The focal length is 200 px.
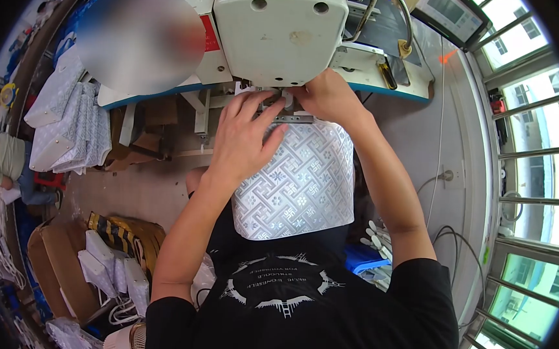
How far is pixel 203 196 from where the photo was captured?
295 millimetres

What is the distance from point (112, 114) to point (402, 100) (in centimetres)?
117.2

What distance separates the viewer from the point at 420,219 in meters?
0.289

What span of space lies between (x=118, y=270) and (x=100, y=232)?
0.252m

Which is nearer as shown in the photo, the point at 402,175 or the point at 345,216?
the point at 402,175

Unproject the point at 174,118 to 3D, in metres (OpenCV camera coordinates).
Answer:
(-0.567, -0.312, 0.957)

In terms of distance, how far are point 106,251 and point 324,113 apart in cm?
124.8

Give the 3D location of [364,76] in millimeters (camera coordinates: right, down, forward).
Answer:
(248, -292, 506)

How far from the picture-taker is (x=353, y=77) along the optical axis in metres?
0.500

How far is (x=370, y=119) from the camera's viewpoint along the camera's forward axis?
0.279m

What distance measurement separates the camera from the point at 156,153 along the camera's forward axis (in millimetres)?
1011

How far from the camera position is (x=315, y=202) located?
369 mm

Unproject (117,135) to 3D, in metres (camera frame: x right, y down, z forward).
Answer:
(-0.613, -0.159, 0.573)

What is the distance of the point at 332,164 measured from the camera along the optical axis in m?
0.375

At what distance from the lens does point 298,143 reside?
34.9 cm

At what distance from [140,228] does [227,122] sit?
102.8 centimetres

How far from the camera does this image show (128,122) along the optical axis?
2.058ft

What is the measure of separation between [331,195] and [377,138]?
6.10 inches

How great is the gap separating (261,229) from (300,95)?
0.775 feet

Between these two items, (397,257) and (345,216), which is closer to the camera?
(397,257)
